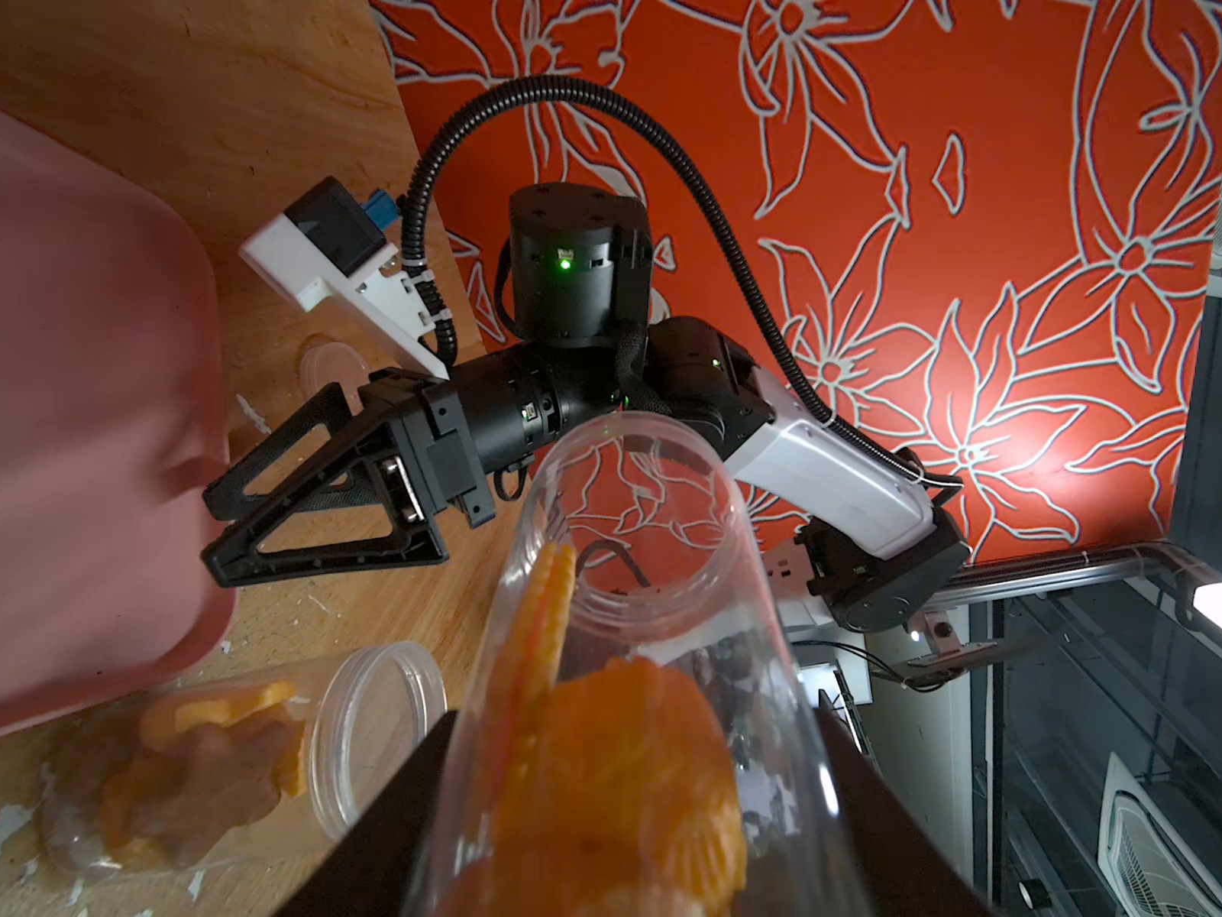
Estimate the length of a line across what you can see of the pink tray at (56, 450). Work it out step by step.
True span ≈ 22.8 cm
Edges: (60, 146), (60, 714)
Apparent span = 714 - 146 = 568 px
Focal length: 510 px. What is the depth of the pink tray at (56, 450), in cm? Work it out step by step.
Distance = focal length × true span / apparent span = 510 × 22.8 / 568 = 20.5 cm
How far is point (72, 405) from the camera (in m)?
0.217
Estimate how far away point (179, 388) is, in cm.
26.2
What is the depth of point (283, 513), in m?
0.213
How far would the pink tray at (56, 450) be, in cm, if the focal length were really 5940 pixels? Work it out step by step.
Distance = focal length × true span / apparent span = 5940 × 22.8 / 568 = 238.4 cm
